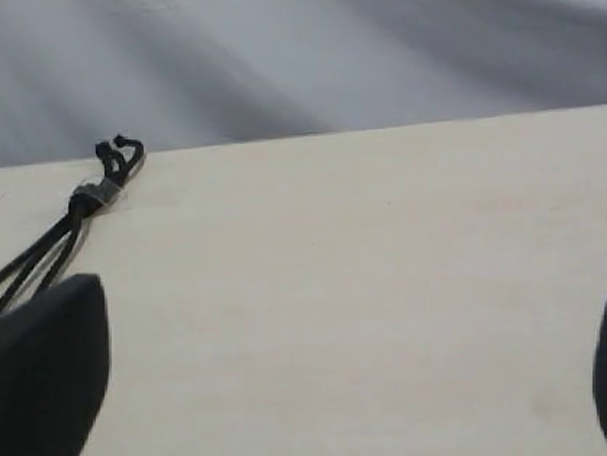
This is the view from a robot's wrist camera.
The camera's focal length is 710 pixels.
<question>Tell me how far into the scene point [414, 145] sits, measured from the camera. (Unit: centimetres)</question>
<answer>67.1 centimetres.</answer>
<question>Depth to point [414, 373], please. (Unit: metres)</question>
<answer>0.419 metres.</answer>
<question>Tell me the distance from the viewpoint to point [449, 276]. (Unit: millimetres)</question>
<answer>490 millimetres.</answer>
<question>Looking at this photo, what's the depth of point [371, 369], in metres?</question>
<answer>0.429 metres.</answer>
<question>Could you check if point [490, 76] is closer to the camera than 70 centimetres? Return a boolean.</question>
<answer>False</answer>
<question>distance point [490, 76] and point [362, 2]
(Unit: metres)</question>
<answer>0.210 metres.</answer>
